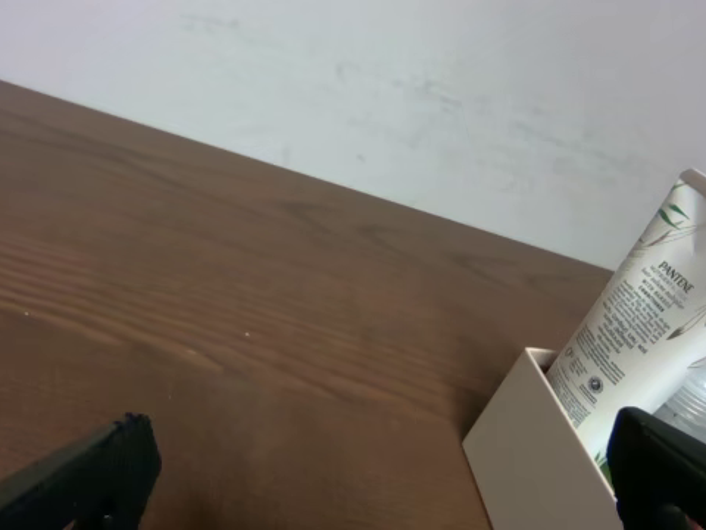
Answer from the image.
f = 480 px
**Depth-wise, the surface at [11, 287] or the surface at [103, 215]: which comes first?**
The surface at [11, 287]

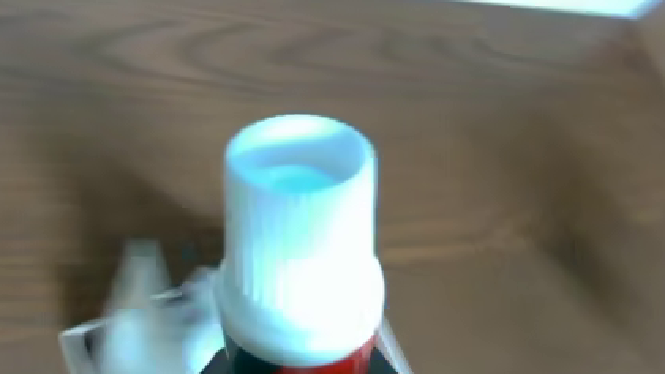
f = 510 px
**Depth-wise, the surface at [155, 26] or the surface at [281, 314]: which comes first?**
The surface at [281, 314]

